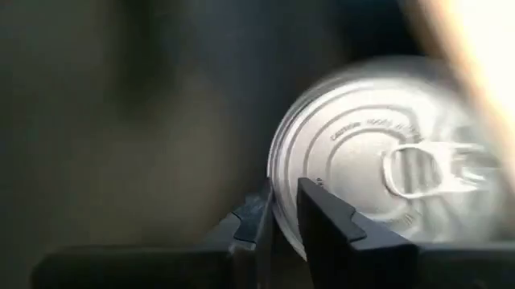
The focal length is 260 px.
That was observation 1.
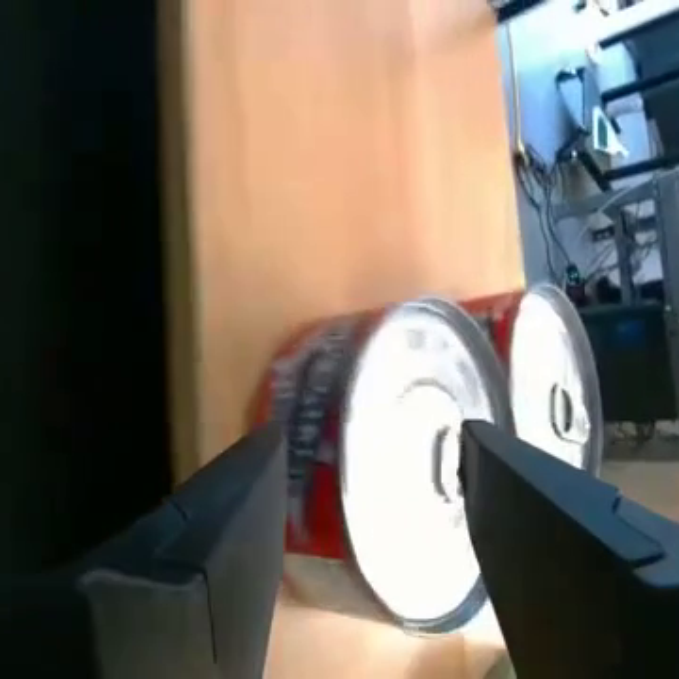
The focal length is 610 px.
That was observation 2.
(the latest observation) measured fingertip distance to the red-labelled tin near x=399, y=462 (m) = 0.038
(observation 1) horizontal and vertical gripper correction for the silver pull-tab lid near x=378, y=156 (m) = right: 0.040, up: 0.011
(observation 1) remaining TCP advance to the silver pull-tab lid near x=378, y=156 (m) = 0.008
